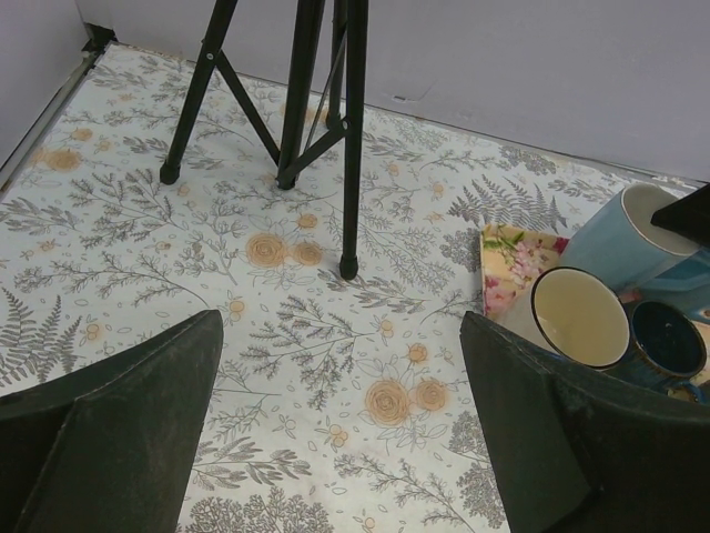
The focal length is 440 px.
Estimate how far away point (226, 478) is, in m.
0.32
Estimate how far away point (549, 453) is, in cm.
8.7
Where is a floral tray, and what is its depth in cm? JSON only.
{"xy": [516, 254], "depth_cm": 48.3}
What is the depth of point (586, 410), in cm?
7.4
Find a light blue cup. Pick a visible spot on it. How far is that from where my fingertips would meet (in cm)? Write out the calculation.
Where the fingertips would meet: at (342, 323), depth ~ 14.9 cm
Light blue cup: at (617, 247), depth ~ 39.9 cm
Forward = object depth - fingertip depth = 39.9 - 14.9 = 25.0 cm
Right of the fingertips ~ 25.2 cm
Down from the fingertips ~ -4.0 cm
Straight-line distance = sqrt(forward**2 + right**2 + down**2) = sqrt(25.0**2 + 25.2**2 + (-4.0)**2) = 35.7 cm
